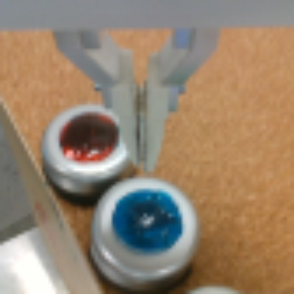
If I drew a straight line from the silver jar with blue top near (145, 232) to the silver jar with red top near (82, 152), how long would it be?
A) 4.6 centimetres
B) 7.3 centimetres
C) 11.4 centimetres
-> B
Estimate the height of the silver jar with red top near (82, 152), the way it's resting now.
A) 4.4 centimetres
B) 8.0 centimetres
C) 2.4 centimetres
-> A
